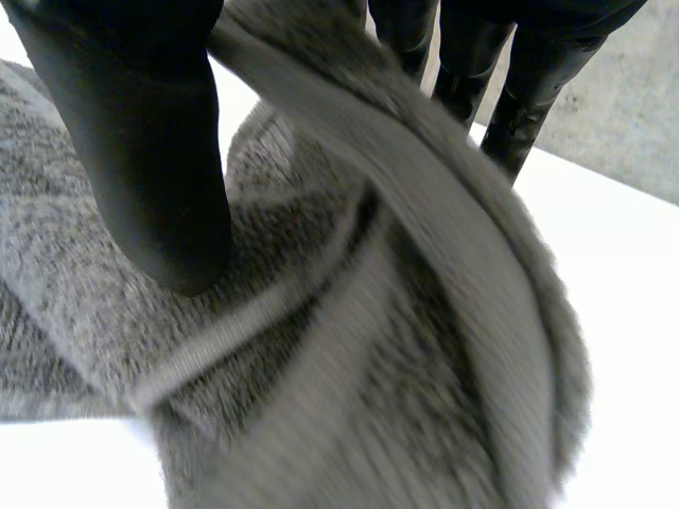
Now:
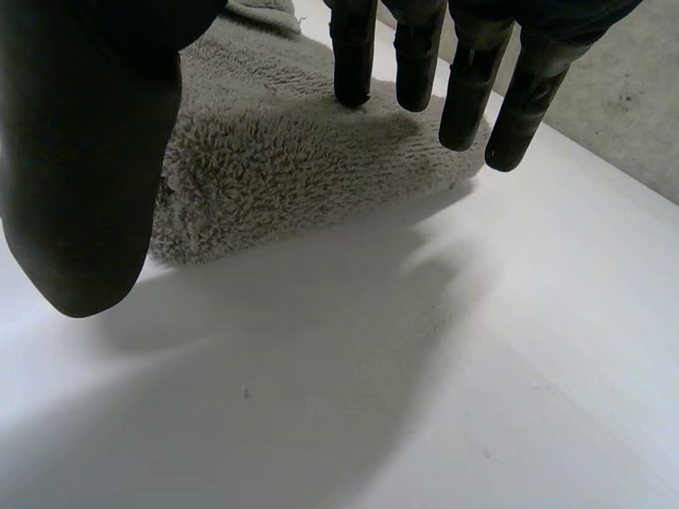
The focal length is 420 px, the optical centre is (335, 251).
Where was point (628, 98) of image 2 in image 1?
[574, 98]
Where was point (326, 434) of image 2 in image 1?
out of view
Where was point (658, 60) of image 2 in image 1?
[594, 61]
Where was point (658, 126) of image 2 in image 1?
[608, 121]
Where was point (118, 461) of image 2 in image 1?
out of view
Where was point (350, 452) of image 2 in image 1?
out of view
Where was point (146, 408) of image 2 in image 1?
out of view
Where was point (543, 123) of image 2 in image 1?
hidden
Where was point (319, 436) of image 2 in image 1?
out of view
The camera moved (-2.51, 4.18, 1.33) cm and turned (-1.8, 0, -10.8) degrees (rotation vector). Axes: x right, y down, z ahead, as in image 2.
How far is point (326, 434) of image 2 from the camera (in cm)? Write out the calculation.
Match in image 1: out of view, so can't triangulate
Depth ≈ 11.9 cm
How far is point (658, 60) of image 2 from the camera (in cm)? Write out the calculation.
Match in image 1: (594, 61)
Lens distortion: small
Corrected for the turn = (594, 61) rotated by (1.8, 0, 10.8) degrees = (630, 98)
Shift in y = 98 - 60 = 38 px
Pixels from centre = 98 - 251 = -153 px
Depth = (focal length × move down - pixels from centre × move ahead) / shift = (420 × 4.18 - (-153) × 1.33) / 38 = (1755.6 - (-203.49)) / 38 = 1959.09 / 38 = 51.6 cm
